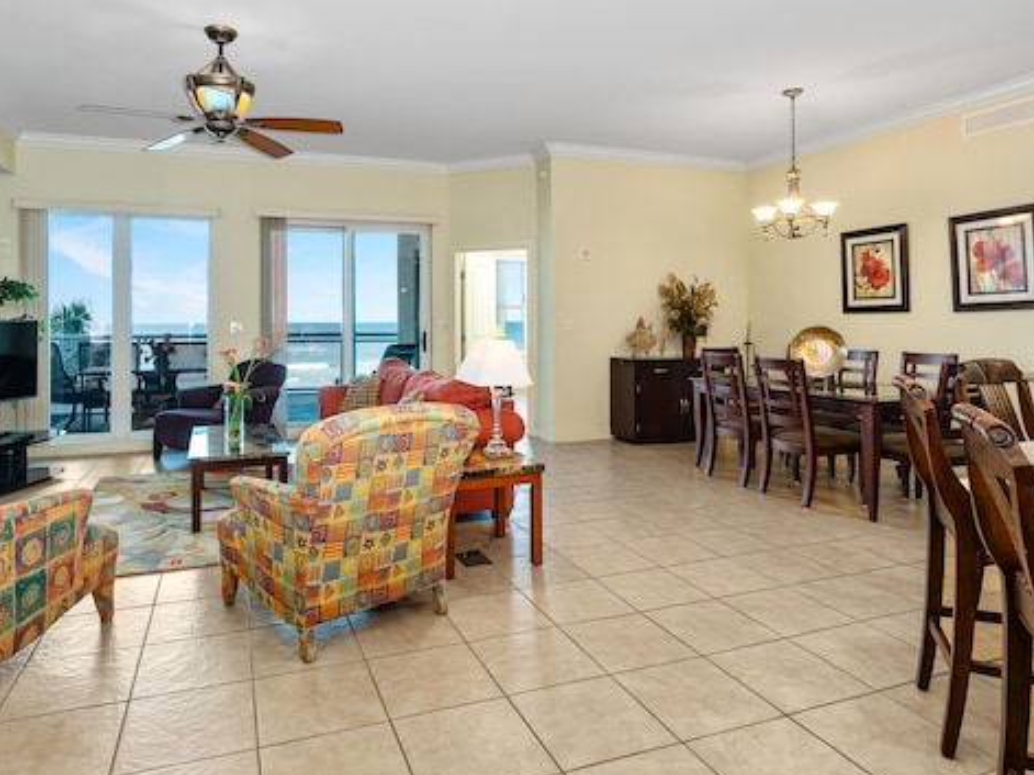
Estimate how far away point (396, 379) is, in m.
4.680
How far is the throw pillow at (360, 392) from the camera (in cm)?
486.7
